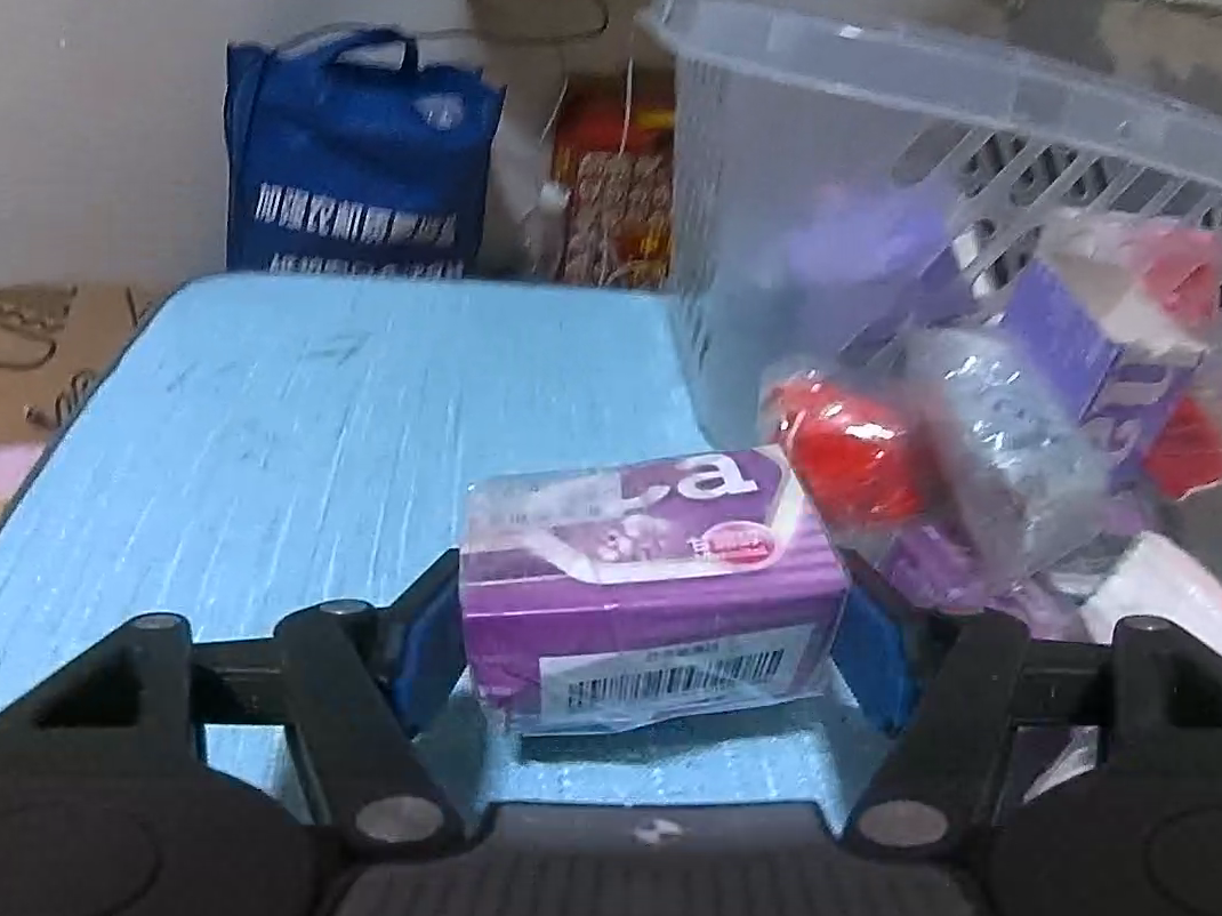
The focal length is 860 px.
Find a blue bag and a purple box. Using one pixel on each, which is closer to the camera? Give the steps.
Blue bag: pixel (361, 169), depth ≈ 70.7 cm
Purple box: pixel (627, 597), depth ≈ 12.5 cm
Comparison: 12.5 < 70.7
Answer: purple box
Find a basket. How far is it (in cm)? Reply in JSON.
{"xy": [798, 112], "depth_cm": 19.0}
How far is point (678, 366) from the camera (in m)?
0.309
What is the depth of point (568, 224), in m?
0.951
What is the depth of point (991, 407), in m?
0.171
